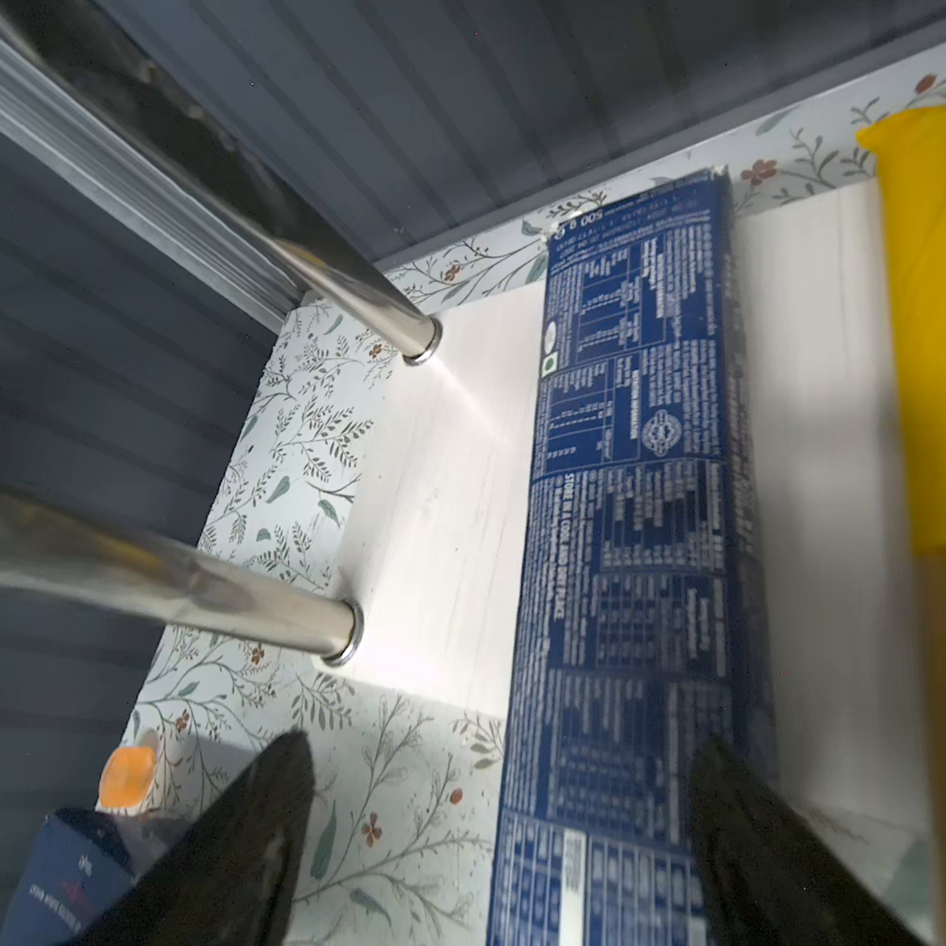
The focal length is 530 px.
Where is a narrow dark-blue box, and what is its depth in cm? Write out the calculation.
Position in the image: (638, 532)
Endpoints: (523, 552), (758, 574)
Size in the image = √((758 − 523)² + (574 − 552)²) = 236 px
True size ≈ 7.2 cm
Depth = focal length × true size / size in the image = 530 × 7.2 / 236 = 16.2 cm
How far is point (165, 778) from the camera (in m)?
0.394
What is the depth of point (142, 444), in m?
0.534
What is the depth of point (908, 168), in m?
0.176
